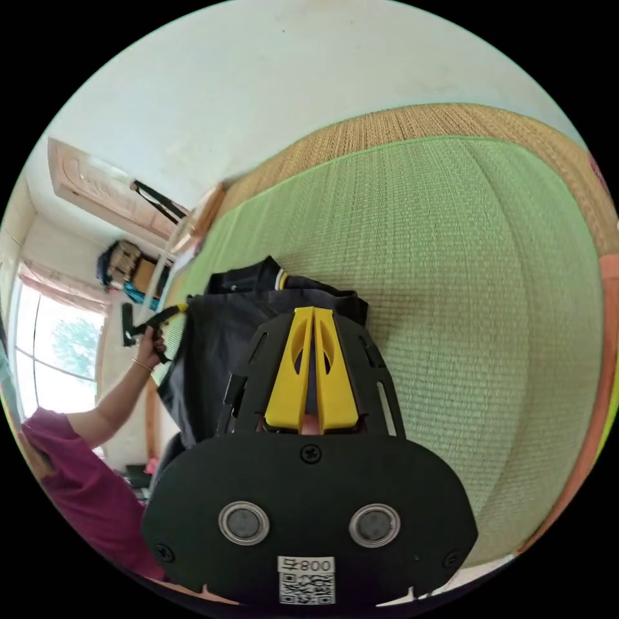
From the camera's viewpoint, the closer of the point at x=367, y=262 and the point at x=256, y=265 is the point at x=367, y=262.
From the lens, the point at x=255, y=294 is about 31.5 centimetres away.
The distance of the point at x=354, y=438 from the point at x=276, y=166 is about 75.7 centimetres.
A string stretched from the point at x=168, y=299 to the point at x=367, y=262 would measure 100.2 centimetres.
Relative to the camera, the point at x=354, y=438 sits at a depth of 4.8 centimetres.
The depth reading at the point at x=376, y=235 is 24.5 centimetres.
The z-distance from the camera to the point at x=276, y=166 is 52.1 centimetres.
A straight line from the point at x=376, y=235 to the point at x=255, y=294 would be 22.6 centimetres long.
